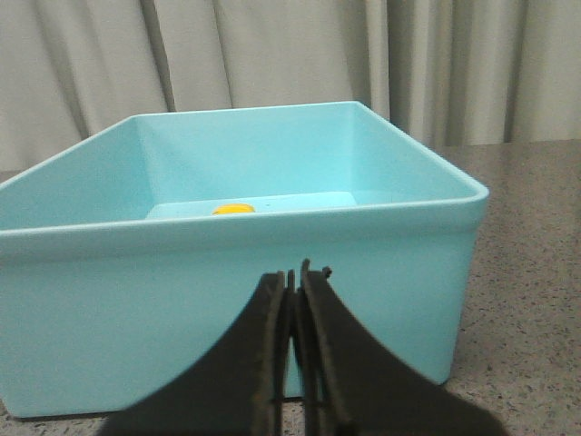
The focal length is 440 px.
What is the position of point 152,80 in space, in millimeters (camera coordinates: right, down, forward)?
(-201, -170, 648)

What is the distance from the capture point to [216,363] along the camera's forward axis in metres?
0.072

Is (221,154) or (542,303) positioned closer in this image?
(542,303)

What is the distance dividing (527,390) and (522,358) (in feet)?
0.077

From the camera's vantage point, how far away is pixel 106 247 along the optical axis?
0.178 metres

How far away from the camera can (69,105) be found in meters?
0.670

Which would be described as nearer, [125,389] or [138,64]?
[125,389]

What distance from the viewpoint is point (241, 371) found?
0.069 meters

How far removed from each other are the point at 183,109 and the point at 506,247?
479 millimetres

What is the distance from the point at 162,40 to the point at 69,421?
54.0 centimetres

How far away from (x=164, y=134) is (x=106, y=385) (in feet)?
1.009

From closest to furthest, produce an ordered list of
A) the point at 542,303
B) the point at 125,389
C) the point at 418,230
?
the point at 418,230
the point at 125,389
the point at 542,303

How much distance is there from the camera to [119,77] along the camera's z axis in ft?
2.098

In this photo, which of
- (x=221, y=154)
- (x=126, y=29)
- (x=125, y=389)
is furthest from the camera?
(x=126, y=29)

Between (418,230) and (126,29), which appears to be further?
(126,29)

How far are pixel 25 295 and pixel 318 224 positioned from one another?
0.124 m

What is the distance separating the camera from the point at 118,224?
0.175 meters

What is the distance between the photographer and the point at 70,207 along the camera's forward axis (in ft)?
0.976

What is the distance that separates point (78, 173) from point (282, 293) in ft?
0.855

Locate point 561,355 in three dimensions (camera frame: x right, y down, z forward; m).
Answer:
(0.143, 0.083, 0.237)

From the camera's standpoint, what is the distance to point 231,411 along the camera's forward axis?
58 millimetres

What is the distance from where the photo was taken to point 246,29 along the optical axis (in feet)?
2.074

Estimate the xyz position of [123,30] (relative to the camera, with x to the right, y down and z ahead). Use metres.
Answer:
(-0.231, -0.230, 0.616)
